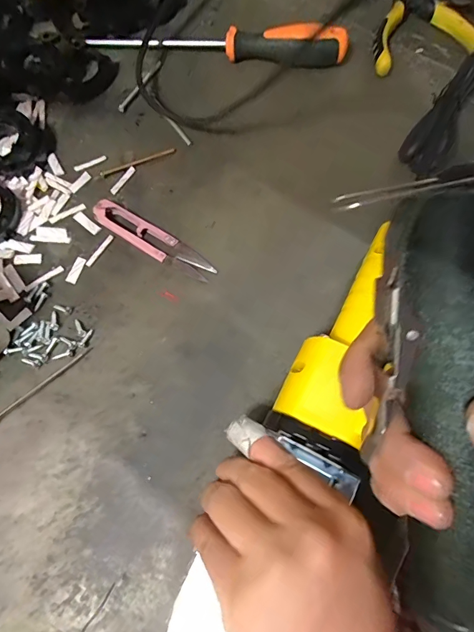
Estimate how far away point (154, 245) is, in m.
0.289
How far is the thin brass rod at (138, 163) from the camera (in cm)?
31.9
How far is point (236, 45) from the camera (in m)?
0.331
